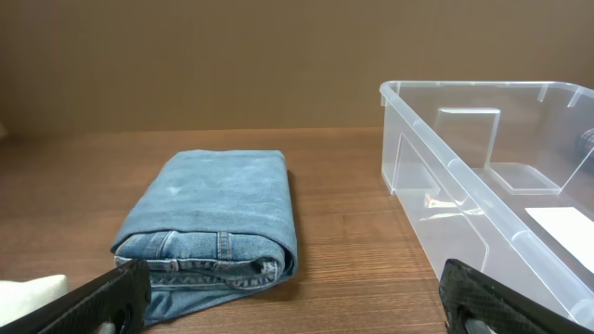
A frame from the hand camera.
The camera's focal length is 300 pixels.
fingertip move to the cream garment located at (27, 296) (centimeters; count left and down and forward as positive): 19.6, 10.7, 8.3
the jeans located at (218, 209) lateral offset from the gripper axis (centimeters; positive means left): 8.3
